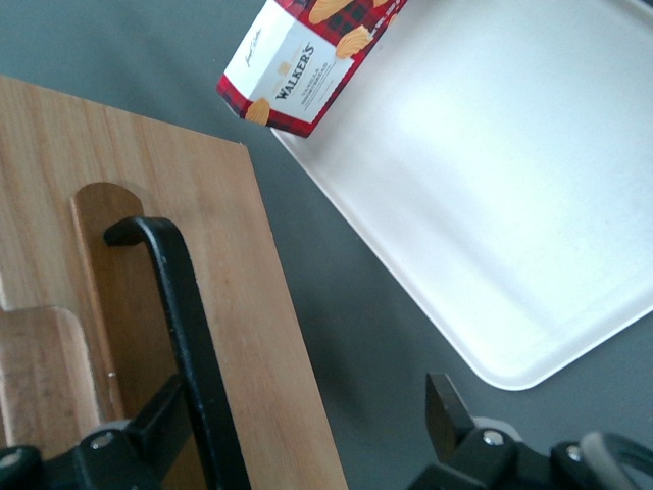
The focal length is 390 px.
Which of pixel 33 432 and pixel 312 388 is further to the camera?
pixel 312 388

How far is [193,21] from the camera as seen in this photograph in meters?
0.504

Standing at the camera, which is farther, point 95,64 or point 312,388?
point 95,64

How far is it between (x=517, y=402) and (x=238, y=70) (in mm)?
368

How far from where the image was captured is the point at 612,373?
29.4 cm

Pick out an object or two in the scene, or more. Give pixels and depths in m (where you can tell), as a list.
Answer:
- beige tray (509,184): 0.324 m
- red cookie box (305,51): 0.332 m
- thin black wire handle (178,326)

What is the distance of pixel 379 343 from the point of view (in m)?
0.397

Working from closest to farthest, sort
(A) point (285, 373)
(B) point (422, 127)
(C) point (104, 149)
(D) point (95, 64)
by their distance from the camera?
(C) point (104, 149) < (A) point (285, 373) < (B) point (422, 127) < (D) point (95, 64)

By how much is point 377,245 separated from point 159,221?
0.260 meters

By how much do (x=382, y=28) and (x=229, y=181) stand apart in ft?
0.752

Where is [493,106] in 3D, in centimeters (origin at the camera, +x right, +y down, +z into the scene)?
(13.6, -11.6, 32.7)

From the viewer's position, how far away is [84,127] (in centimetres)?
18.3

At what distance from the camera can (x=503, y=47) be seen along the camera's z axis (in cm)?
32.1

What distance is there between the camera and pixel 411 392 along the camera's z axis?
1.253ft

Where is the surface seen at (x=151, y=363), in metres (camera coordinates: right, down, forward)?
(-0.073, 0.048, 0.159)

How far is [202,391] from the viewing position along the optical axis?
131 millimetres

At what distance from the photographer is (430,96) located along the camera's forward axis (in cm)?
35.4

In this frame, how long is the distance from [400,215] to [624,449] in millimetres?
292
